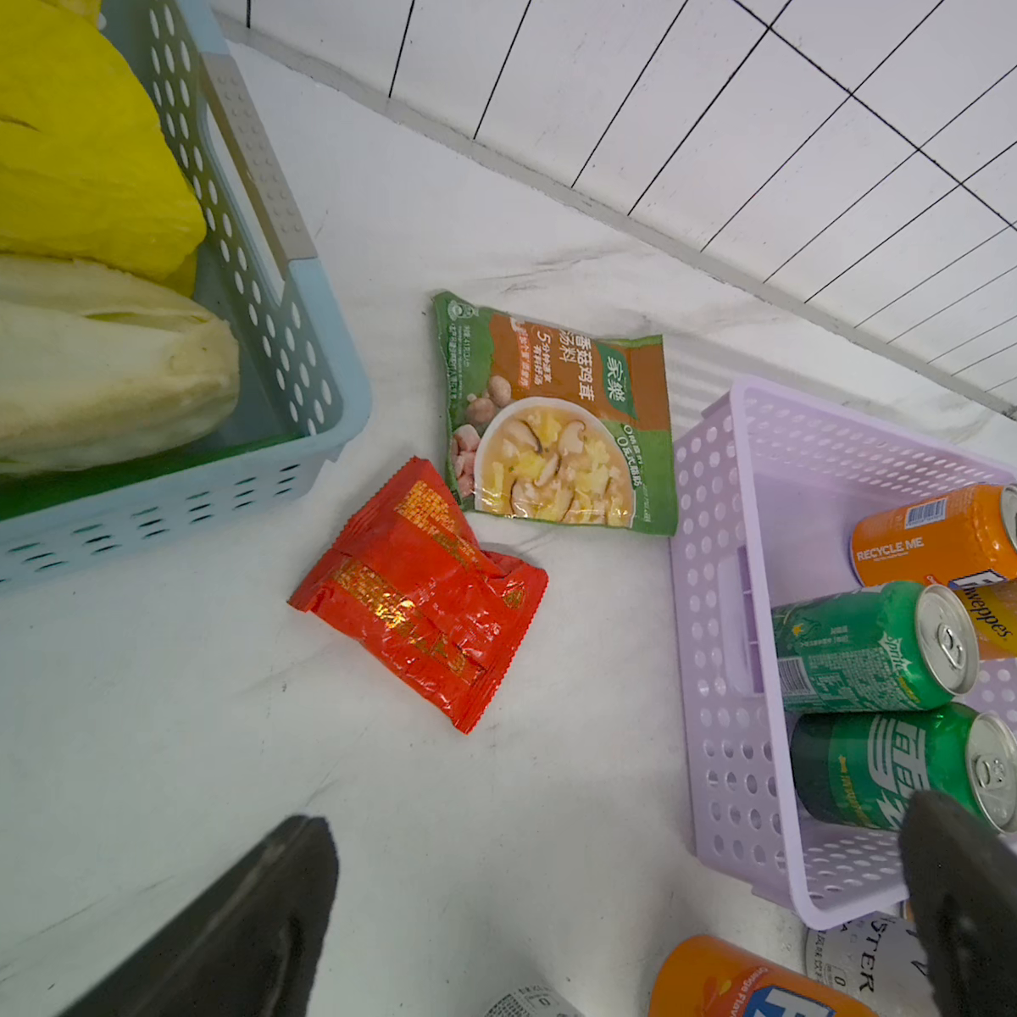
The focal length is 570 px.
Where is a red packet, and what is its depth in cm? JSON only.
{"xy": [422, 599], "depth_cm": 25.6}
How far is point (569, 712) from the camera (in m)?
0.303
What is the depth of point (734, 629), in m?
0.297
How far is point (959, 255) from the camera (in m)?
0.497
